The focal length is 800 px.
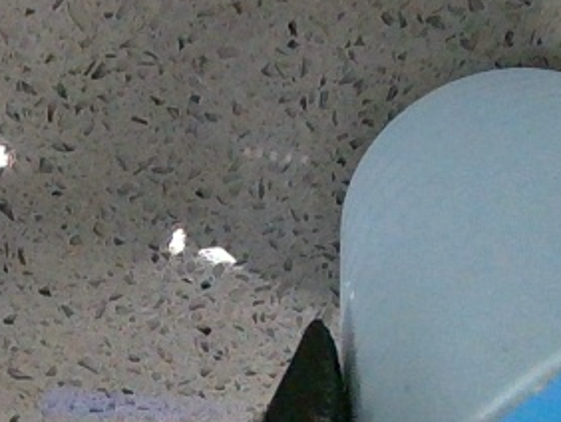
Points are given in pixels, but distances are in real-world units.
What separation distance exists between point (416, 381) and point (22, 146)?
8.9 cm

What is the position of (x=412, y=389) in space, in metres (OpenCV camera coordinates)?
(0.012, 0.016, 0.074)

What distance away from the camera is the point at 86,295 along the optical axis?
0.480 feet

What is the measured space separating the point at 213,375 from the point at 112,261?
0.031 meters

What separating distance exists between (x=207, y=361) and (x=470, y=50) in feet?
0.255

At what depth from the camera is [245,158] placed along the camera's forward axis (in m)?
0.146

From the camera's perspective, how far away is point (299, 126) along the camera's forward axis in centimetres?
14.7

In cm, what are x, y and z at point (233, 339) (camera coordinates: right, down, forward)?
(-0.9, 2.5, 15.6)

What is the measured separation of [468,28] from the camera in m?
0.148

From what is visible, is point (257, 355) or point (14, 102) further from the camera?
point (257, 355)

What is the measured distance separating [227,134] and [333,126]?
20mm

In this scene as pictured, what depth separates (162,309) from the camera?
150 millimetres

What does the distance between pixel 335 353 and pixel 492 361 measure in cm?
2.7

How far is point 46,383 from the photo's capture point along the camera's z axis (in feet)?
0.491

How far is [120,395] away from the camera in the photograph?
154 millimetres

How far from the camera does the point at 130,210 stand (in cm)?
14.4

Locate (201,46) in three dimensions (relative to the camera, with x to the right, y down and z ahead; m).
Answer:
(-0.014, -0.029, 0.139)

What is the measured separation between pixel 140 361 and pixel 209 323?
1.5cm

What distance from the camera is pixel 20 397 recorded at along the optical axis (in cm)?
14.9
